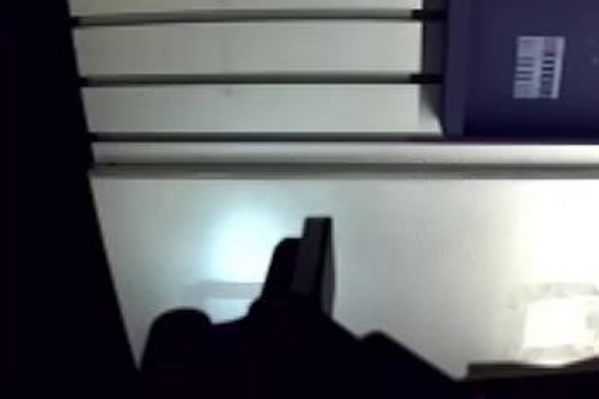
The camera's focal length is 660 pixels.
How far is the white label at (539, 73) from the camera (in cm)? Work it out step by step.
Real size ≈ 4.8 cm
Edges: (539, 36), (539, 98)
Size in pixels = 98 - 36 = 62 px
Depth = focal length × real size / size in pixels = 660 × 4.8 / 62 = 51.1 cm
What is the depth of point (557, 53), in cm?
48.4
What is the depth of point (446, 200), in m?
0.535
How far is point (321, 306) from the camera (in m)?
0.133
